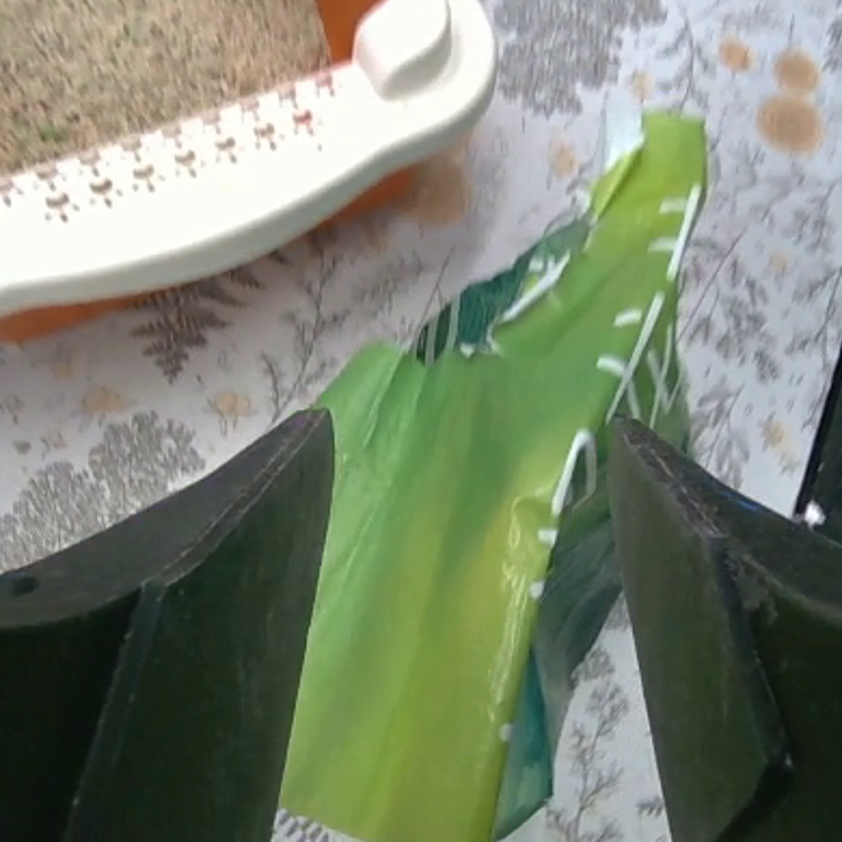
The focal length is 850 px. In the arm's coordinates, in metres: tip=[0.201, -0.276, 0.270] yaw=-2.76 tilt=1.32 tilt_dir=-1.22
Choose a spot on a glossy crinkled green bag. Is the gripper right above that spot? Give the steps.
Glossy crinkled green bag: pixel (467, 430)
Spot straight below the gripper: (445, 506)
Error right in the image: about 0.005 m
Error up in the image: about 0.022 m
Image right, in the arm's axes = (cos(yaw), sin(yaw)) = (cos(-2.76), sin(-2.76)) = (-0.928, -0.372)
Image up, in the arm's axes = (-sin(yaw), cos(yaw)) = (0.372, -0.928)
Move = error right * image right + error up * image up = 0.005 * (-0.928, -0.372) + 0.022 * (0.372, -0.928) = (0.004, -0.022) m
Goal = tip + move = (0.201, -0.276) + (0.004, -0.022) = (0.205, -0.298) m
Distance to move = sqrt(0.004^2 + (-0.022)^2) = 0.022 m
Lined up (within 0.02 m)? 0.022 >= 0.02, so no
